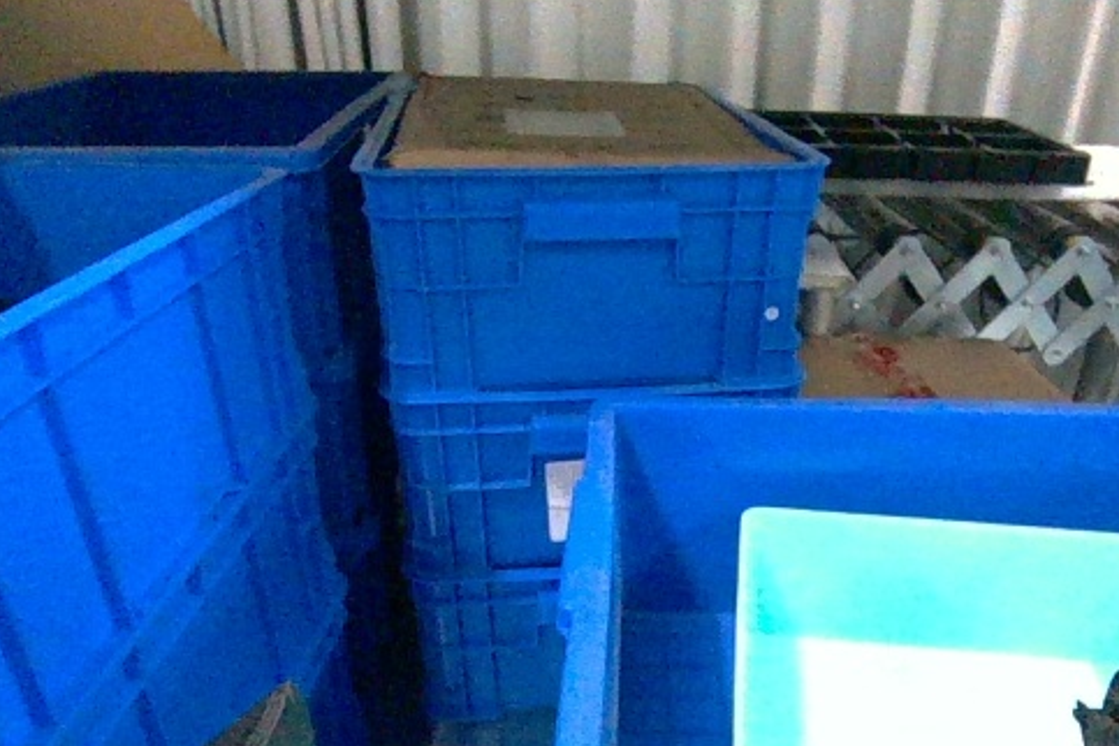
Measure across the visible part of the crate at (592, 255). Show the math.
True size ≈ 30.0 cm
Edges: (375, 252), (803, 258)
Apparent size = sqrt((803 - 375)^2 + (258 - 252)^2) = 428 px
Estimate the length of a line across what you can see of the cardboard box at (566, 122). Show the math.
True size ≈ 28.3 cm
Edges: (401, 122), (740, 122)
Apparent size = 740 - 401 = 339 px
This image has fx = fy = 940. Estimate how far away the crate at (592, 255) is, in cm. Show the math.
Distance = focal length * true size / apparent size = 940 * 30.0 / 428 = 65.9 cm
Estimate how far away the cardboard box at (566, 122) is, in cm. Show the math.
Distance = focal length * true size / apparent size = 940 * 28.3 / 339 = 78.5 cm
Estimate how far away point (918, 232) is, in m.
1.167
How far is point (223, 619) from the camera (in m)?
0.537
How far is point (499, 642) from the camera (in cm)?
79.3
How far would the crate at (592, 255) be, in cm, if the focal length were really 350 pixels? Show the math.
Distance = focal length * true size / apparent size = 350 * 30.0 / 428 = 24.5 cm
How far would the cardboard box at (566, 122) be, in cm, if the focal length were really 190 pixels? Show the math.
Distance = focal length * true size / apparent size = 190 * 28.3 / 339 = 15.9 cm
